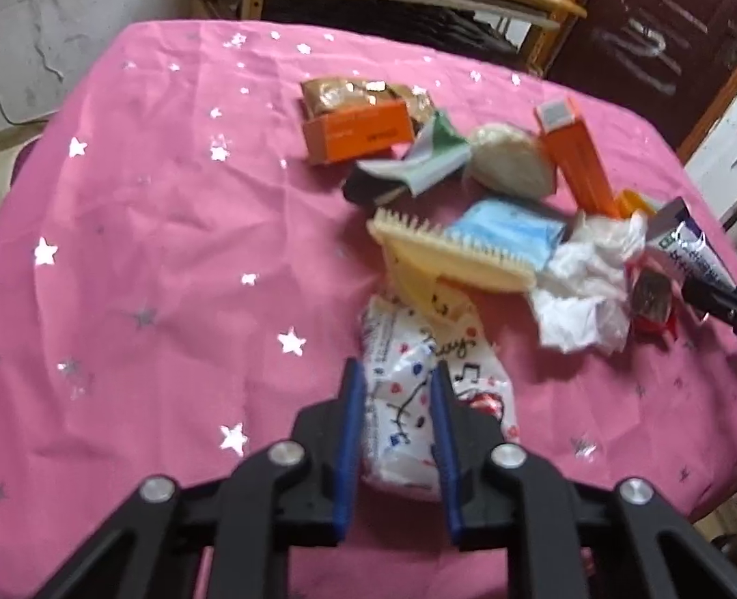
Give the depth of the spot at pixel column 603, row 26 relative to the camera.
139.2 centimetres
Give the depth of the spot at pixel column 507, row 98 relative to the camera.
31.7 centimetres
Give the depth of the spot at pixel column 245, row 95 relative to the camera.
23.2 centimetres
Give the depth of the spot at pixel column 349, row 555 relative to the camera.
11.5 centimetres
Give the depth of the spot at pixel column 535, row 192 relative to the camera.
21.3 centimetres
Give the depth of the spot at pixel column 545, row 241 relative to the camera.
18.6 centimetres
